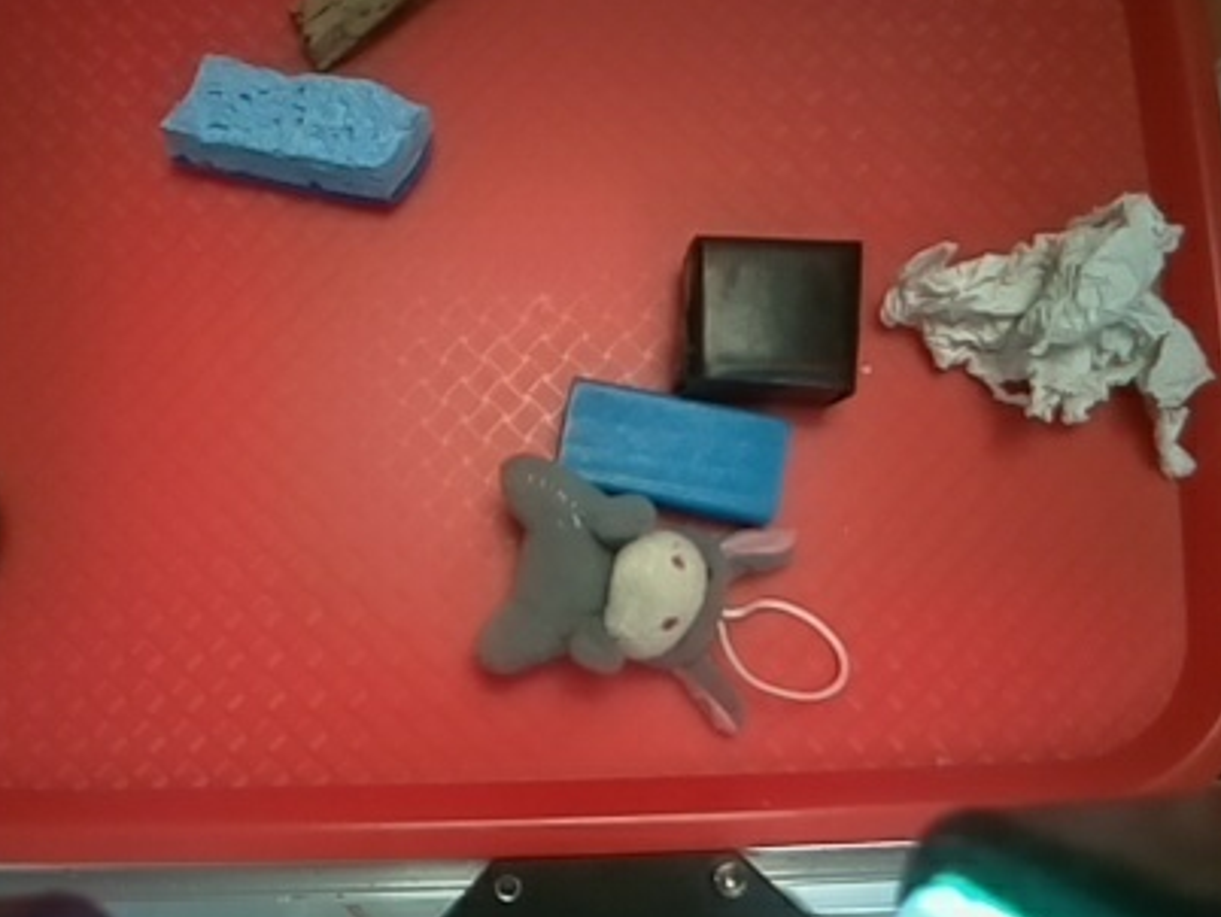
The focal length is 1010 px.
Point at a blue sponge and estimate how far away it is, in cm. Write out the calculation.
Location: (299, 129)
Edges: (178, 104), (425, 154)
Apparent span = sqrt((425 - 178)**2 + (154 - 104)**2) = 252 px
True span ~ 6.8 cm
Depth = focal length * true span / apparent span = 1010 * 6.8 / 252 = 27.3 cm
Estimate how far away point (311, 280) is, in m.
0.278
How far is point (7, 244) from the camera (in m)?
0.279
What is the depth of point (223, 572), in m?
0.274
